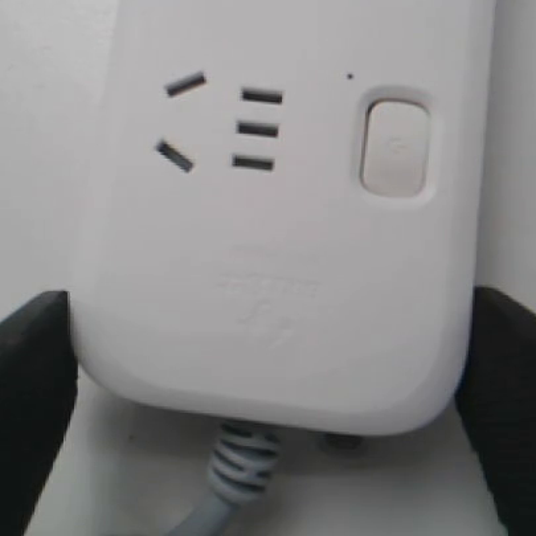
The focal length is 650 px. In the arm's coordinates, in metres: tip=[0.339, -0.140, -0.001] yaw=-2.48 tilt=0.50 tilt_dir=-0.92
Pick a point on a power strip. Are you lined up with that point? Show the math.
Power strip: at (279, 245)
Where the gripper would land: (271, 362)
Gap right in the image ≈ 0.001 m
Gap up in the image ≈ 0.021 m
Image right, in the arm's axes = (cos(yaw), sin(yaw)) = (cos(-2.48), sin(-2.48)) = (-0.789, -0.614)
Image up, in the arm's axes = (-sin(yaw), cos(yaw)) = (0.614, -0.789)
Move = gap right × image right + gap up × image up = 0.001 × (-0.789, -0.614) + 0.021 × (0.614, -0.789) = (0.012, -0.017) m
New position = tip + move = (0.339, -0.140) + (0.012, -0.017) = (0.351, -0.157) m
Distance to move = √(0.012² + (-0.017)²) = 0.021 m
Lined up (within 0.02 m)? 0.021 ≥ 0.02, so no
